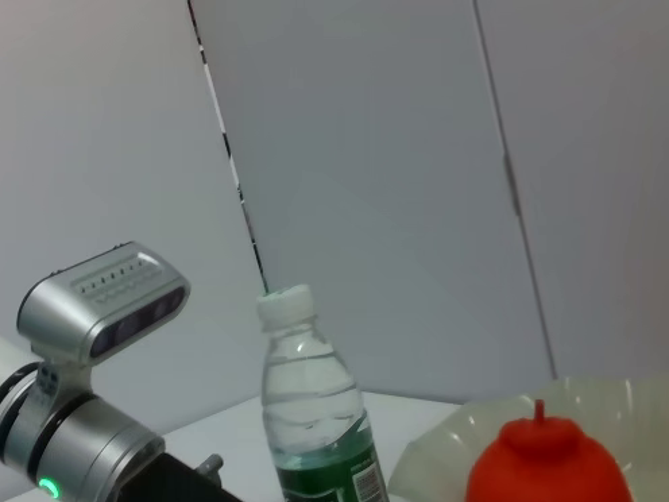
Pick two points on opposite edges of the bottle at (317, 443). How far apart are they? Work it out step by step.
Actual span ≈ 5.7 cm
Edges: (272, 455), (370, 430)
Span in the image = √((370 - 272)² + (455 - 430)²) = 101 px
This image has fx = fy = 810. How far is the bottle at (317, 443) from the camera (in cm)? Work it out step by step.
Distance = focal length · actual span / span in the image = 810 · 5.7 / 101 = 45.7 cm
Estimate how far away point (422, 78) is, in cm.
67.3
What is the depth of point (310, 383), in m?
0.452
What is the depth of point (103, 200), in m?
0.901
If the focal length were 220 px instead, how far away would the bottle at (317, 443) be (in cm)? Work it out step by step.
Distance = focal length · actual span / span in the image = 220 · 5.7 / 101 = 12.4 cm
